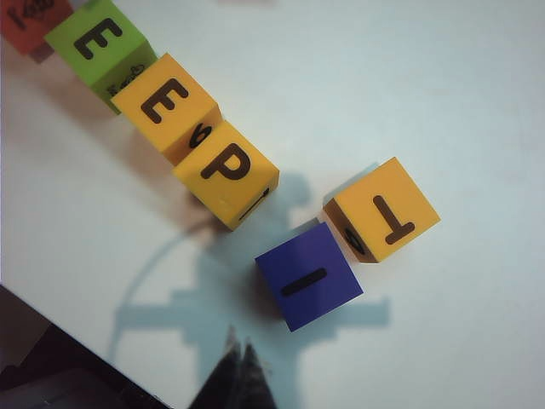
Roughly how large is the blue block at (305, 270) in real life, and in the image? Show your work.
True size ~ 5.0 cm
Edges: (289, 240), (327, 312)
Size in pixels = sqrt((327 - 289)**2 + (312 - 240)**2) = 81 px
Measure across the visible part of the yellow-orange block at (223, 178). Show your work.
True size ~ 4.9 cm
Edges: (201, 201), (255, 148)
Size in pixels = sqrt((255 - 201)**2 + (201 - 148)**2) = 76 px
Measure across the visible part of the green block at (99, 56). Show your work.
True size ~ 5.0 cm
Edges: (79, 76), (133, 25)
Size in pixels = sqrt((133 - 79)**2 + (76 - 25)**2) = 74 px
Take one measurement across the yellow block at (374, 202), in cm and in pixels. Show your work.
True size ~ 5.0 cm
Edges: (359, 180), (403, 245)
Size in pixels = sqrt((403 - 359)**2 + (245 - 180)**2) = 78 px
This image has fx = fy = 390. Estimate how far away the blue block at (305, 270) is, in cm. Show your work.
Distance from the camera = focal length * true size / size in pixels = 390 * 5.0 / 81 = 24.1 cm
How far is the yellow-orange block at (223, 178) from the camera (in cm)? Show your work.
Distance from the camera = focal length * true size / size in pixels = 390 * 4.9 / 76 = 25.1 cm
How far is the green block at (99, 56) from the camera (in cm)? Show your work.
Distance from the camera = focal length * true size / size in pixels = 390 * 5.0 / 74 = 26.4 cm
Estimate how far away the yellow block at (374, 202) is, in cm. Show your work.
Distance from the camera = focal length * true size / size in pixels = 390 * 5.0 / 78 = 25.0 cm
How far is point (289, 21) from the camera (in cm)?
32.1
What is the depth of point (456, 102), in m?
0.31
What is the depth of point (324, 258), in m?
0.24
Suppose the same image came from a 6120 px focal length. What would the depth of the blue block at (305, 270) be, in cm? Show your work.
Distance from the camera = focal length * true size / size in pixels = 6120 * 5.0 / 81 = 377.8 cm
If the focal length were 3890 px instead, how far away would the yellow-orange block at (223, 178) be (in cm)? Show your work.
Distance from the camera = focal length * true size / size in pixels = 3890 * 4.9 / 76 = 250.8 cm
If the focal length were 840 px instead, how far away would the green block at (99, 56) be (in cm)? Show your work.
Distance from the camera = focal length * true size / size in pixels = 840 * 5.0 / 74 = 56.8 cm
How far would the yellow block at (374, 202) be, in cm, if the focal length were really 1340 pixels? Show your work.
Distance from the camera = focal length * true size / size in pixels = 1340 * 5.0 / 78 = 85.9 cm
